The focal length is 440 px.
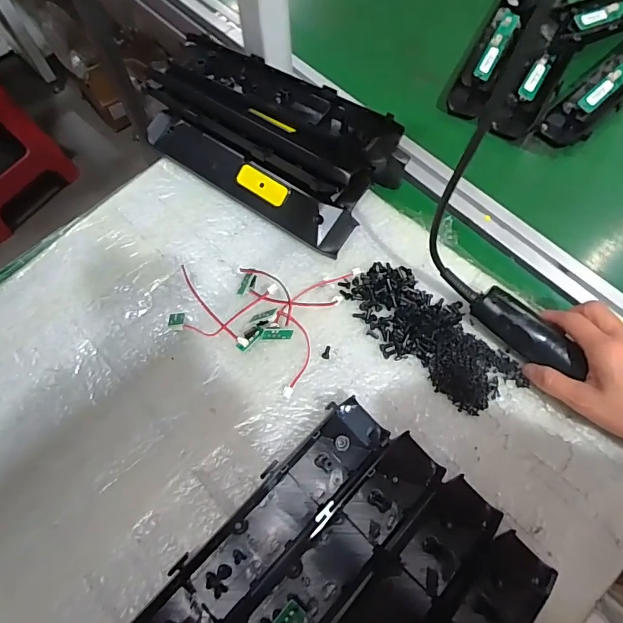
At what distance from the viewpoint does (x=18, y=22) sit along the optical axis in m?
1.510

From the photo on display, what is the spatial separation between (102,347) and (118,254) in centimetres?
10.7

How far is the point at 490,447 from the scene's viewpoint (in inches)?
15.05

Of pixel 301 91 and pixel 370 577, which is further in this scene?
pixel 301 91

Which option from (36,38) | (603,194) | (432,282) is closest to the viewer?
(432,282)

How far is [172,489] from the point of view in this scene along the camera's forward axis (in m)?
0.369

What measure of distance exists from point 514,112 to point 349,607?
0.564 meters

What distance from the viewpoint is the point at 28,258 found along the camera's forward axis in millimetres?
471

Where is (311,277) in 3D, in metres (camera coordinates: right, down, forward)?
(0.000, -0.035, 0.449)

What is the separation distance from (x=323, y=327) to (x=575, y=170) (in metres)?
0.364

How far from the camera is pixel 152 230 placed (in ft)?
1.597

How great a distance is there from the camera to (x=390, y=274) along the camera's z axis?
441mm

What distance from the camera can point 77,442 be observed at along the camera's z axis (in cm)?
38.6

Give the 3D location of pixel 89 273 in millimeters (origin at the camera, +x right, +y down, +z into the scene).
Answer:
(-234, -40, 461)

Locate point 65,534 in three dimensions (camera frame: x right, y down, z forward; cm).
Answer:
(-19.9, 18.0, 35.2)

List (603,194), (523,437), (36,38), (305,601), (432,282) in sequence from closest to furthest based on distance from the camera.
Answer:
1. (305,601)
2. (523,437)
3. (432,282)
4. (603,194)
5. (36,38)

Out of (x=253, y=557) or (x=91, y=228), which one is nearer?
(x=253, y=557)

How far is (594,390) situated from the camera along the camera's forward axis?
354 millimetres

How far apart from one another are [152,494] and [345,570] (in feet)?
0.557

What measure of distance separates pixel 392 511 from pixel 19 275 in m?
0.441

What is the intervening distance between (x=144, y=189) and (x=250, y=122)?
149 millimetres

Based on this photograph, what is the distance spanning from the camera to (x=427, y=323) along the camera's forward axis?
418mm
